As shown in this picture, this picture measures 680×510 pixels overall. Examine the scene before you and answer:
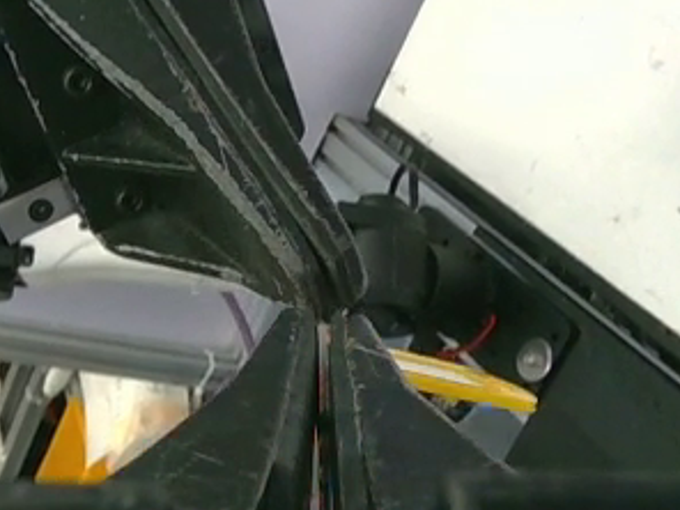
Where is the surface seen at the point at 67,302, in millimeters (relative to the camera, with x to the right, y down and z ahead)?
(-255, 43, 849)

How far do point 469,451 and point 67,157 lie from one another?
0.453 feet

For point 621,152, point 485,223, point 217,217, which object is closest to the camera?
point 217,217

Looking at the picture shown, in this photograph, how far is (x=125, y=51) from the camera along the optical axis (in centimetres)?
16.8

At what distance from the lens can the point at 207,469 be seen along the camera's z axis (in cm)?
8.2

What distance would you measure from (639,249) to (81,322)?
528 millimetres

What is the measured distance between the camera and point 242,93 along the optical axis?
0.556 ft

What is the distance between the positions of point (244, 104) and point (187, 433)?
0.09 metres

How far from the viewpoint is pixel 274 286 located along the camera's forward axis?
0.17 m

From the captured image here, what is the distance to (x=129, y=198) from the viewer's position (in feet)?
0.67

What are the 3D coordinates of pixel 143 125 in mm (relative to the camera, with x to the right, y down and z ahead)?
(-42, -28, 194)

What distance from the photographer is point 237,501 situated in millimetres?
73

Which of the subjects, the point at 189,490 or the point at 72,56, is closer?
the point at 189,490

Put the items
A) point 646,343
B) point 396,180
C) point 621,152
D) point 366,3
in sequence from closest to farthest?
1. point 646,343
2. point 621,152
3. point 396,180
4. point 366,3

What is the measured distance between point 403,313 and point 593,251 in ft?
0.44

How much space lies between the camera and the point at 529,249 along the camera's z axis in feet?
2.17

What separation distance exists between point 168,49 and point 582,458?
1.567 feet

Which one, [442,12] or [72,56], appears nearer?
[72,56]

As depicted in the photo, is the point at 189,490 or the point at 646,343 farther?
the point at 646,343

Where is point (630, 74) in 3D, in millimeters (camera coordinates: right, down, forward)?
(199, -123, 612)

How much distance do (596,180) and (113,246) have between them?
47.2 centimetres

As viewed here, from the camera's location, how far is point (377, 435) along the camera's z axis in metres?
0.09

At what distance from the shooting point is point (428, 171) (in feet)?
2.53
